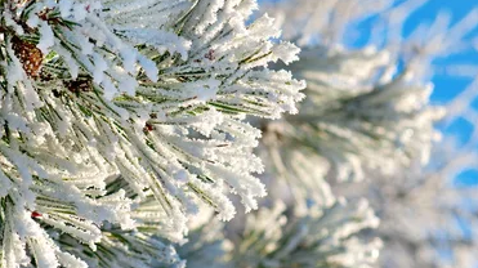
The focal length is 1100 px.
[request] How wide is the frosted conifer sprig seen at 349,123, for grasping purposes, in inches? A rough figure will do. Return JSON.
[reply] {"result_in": 4}
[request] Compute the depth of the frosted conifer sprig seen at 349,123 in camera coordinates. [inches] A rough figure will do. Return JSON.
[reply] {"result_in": 26}
